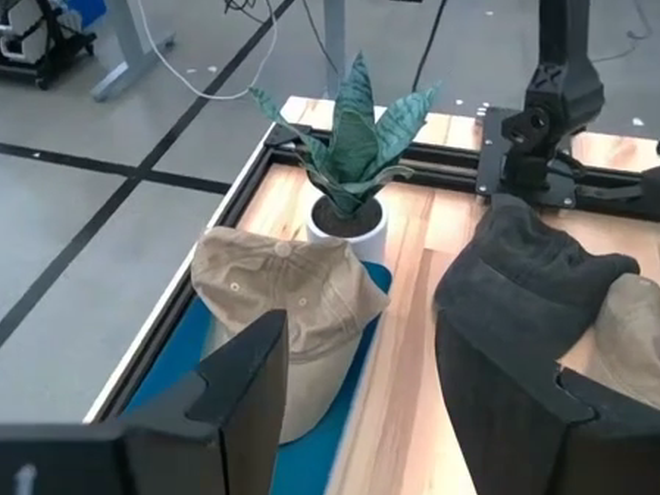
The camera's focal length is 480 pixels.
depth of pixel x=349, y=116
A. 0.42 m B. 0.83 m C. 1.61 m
A
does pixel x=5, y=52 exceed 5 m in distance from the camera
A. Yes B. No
B
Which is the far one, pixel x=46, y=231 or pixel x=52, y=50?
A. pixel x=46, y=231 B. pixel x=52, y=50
B
